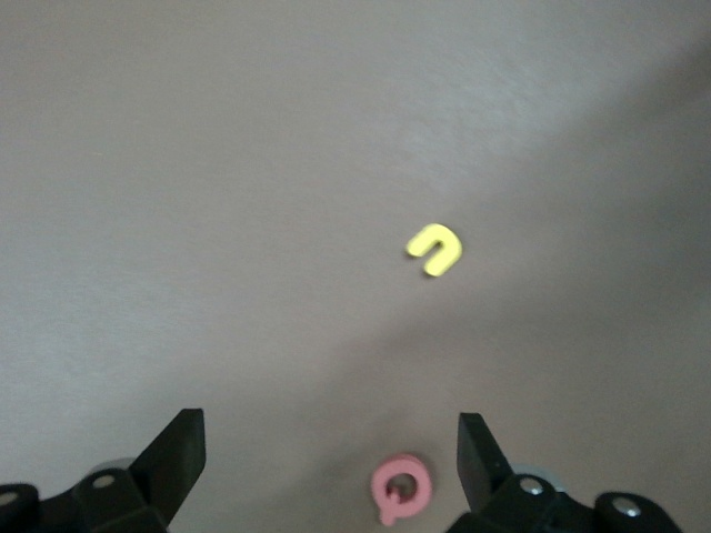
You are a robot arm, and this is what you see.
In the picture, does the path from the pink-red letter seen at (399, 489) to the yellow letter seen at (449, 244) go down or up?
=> up
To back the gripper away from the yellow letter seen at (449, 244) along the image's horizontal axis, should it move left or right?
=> left
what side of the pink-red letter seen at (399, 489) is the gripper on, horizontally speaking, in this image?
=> left
